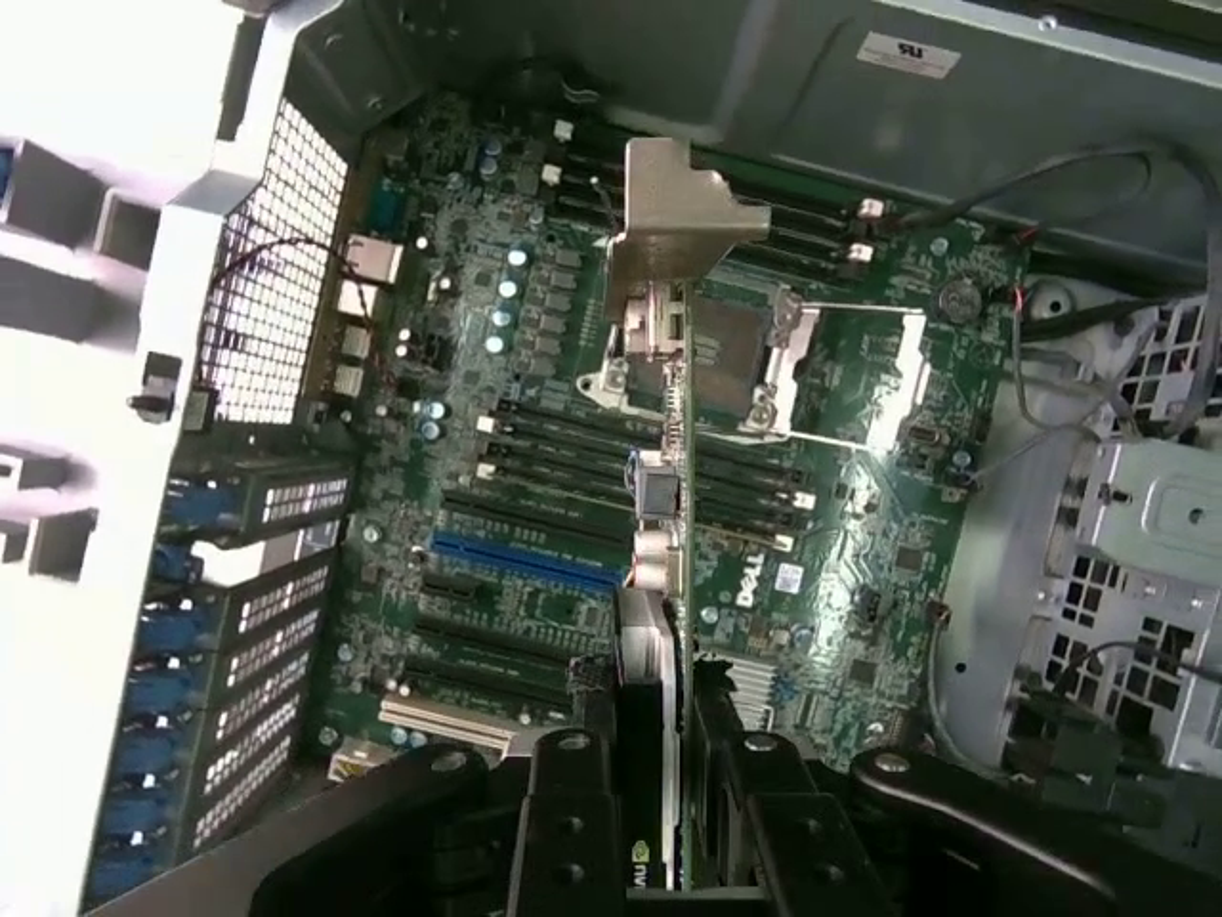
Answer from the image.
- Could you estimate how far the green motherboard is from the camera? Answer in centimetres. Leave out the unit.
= 35.5
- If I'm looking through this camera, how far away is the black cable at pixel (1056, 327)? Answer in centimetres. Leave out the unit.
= 36.6
